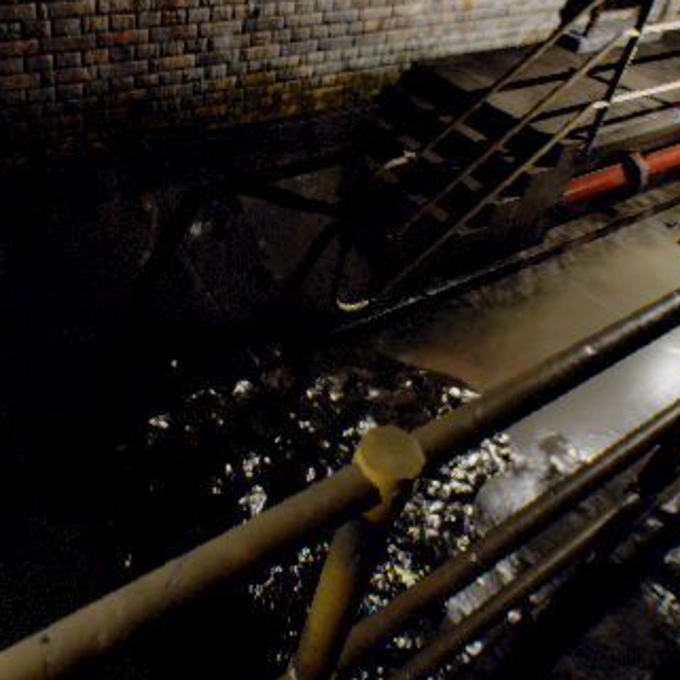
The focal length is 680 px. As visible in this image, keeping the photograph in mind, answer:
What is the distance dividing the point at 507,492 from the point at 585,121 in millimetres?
2644

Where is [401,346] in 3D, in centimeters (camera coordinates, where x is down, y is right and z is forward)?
(1, 35, 420)

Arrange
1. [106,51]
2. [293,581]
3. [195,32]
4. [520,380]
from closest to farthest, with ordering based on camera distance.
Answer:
[520,380]
[293,581]
[106,51]
[195,32]

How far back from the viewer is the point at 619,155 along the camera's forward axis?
17.5 ft

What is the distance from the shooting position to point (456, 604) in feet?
10.3

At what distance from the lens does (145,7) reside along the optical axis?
11.1 ft

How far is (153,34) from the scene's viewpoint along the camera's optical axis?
11.6 ft

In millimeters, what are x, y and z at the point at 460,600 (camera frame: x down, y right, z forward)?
(1055, 480, 3155)

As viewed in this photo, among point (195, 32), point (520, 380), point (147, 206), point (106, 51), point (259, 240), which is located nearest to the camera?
point (520, 380)

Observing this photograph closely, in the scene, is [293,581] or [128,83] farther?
[128,83]

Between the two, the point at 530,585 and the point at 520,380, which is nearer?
the point at 520,380

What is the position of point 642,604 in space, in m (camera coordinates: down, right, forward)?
(0.71, 0.83, 2.16)

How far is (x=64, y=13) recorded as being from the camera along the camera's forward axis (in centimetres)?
314

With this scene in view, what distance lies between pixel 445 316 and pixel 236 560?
12.9 ft

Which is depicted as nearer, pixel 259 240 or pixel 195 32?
pixel 195 32

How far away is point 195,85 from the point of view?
3941 millimetres

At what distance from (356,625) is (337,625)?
0.24 m

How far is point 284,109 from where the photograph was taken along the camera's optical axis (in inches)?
178

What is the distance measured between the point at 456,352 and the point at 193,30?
8.14 feet

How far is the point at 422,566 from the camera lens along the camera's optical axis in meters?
3.17

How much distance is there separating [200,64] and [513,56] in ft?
9.51

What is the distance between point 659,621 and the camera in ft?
7.01

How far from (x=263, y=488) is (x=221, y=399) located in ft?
1.78
